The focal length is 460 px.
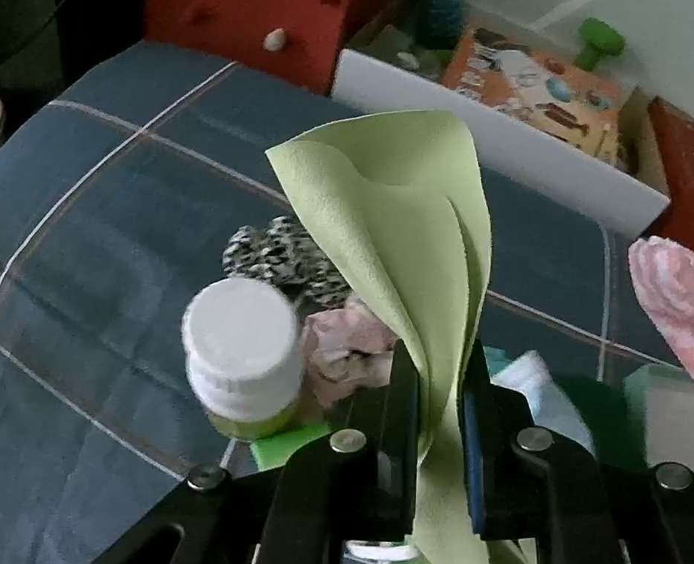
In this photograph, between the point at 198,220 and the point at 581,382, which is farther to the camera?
the point at 198,220

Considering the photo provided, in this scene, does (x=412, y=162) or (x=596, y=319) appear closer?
(x=412, y=162)

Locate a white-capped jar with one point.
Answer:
[245, 357]

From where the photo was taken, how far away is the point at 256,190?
35.2cm

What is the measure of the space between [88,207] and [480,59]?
46.5cm

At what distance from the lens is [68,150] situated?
331mm

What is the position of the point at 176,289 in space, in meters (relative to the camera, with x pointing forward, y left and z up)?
(0.295, 0.117, -0.007)

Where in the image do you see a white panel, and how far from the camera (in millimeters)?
(494, 141), 442 millimeters

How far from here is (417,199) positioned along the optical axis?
0.119 metres

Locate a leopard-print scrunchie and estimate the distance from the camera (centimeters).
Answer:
(279, 257), 28.9 centimeters

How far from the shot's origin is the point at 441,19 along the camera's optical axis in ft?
1.907

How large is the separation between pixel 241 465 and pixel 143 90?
0.350m

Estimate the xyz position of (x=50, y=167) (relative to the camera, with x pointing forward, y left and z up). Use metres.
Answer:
(0.318, 0.255, 0.085)

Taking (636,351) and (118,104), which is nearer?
(636,351)

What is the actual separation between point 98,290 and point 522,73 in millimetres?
517

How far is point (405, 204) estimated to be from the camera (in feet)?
0.389

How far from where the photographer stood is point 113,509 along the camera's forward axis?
21.7cm

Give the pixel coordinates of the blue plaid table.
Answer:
[62, 245]

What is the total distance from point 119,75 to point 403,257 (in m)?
0.434

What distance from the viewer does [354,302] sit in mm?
285

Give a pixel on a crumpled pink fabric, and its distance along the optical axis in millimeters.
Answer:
[345,345], 273 millimeters

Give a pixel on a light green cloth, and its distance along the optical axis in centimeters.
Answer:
[403, 231], 11.6 centimeters

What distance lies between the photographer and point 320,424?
25.3 cm
